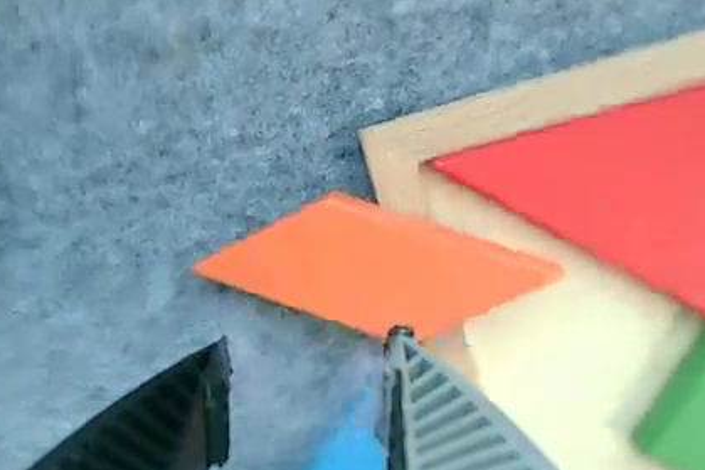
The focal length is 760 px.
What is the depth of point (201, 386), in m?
0.115
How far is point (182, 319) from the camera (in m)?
0.169
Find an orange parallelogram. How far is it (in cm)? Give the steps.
Location: (374, 267)
Edge pixels: (358, 328), (396, 213)
Size in the image = √((396 − 358)² + (328 − 213)²) = 121 px
Real size ≈ 2.6 cm
Distance = focal length × real size ÷ size in the image = 760 × 2.6 ÷ 121 = 16.3 cm
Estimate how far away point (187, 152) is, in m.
0.162
